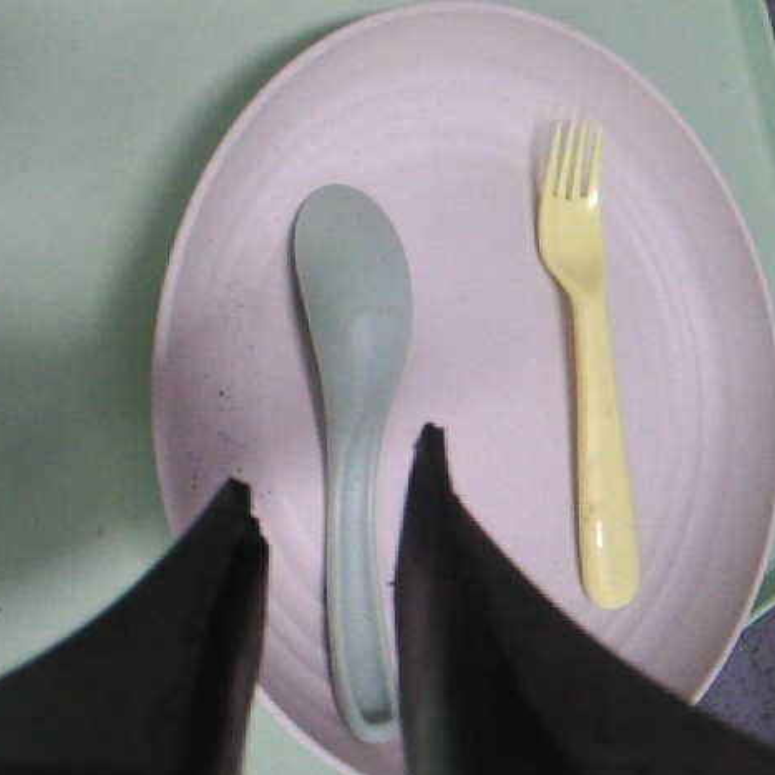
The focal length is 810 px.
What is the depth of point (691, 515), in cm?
29.1
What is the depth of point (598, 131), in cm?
27.8
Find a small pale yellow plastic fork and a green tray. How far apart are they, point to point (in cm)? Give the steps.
Small pale yellow plastic fork: at (570, 206), depth ≈ 27.7 cm
Green tray: at (15, 148), depth ≈ 19.5 cm
Difference across the image ≈ 15.4 cm
Depth difference = 27.7 − 19.5 = 8.2 cm
Distance = √(difference across the image² + depth difference²) = √(15.4² + 8.2²) = 17.4 cm
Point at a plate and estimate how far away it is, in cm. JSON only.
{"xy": [425, 107], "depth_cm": 24.7}
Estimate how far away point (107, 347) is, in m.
0.202
